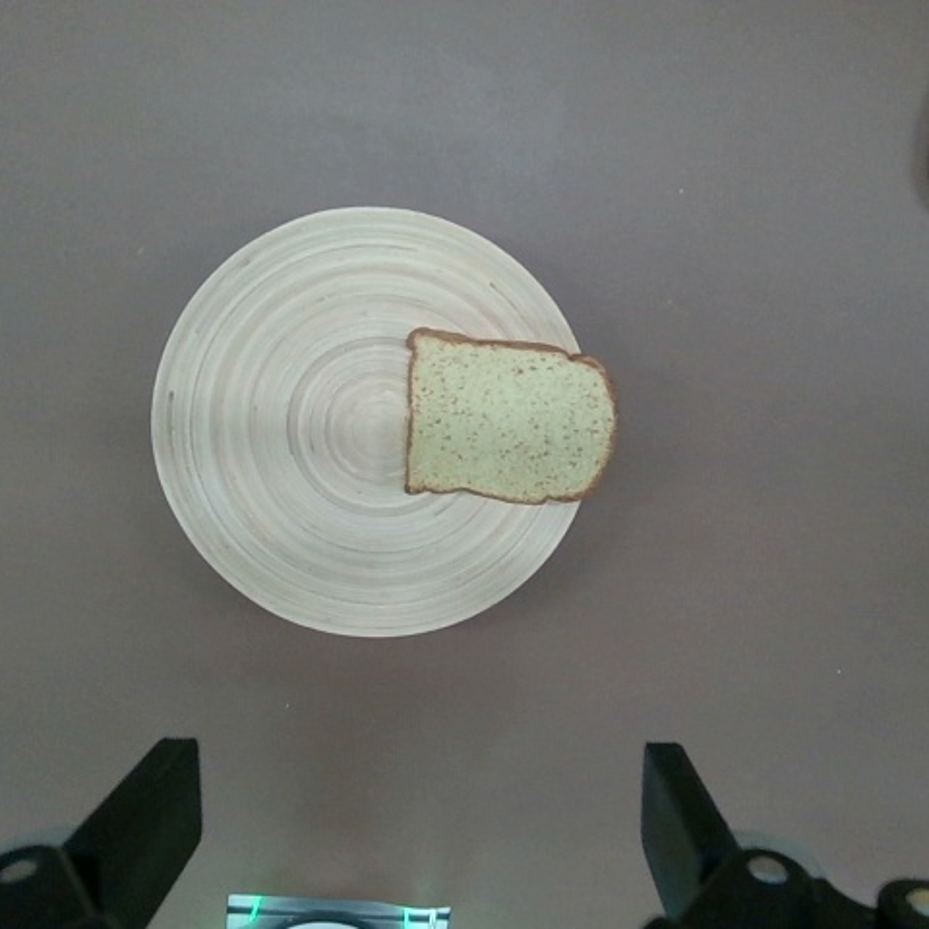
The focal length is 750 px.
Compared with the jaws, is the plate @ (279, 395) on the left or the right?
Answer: left
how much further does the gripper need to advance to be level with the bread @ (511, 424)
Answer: roughly 35.3 centimeters
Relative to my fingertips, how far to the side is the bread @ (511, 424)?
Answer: 3.6 centimeters to the right
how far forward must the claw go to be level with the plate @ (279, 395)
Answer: roughly 37.3 centimeters
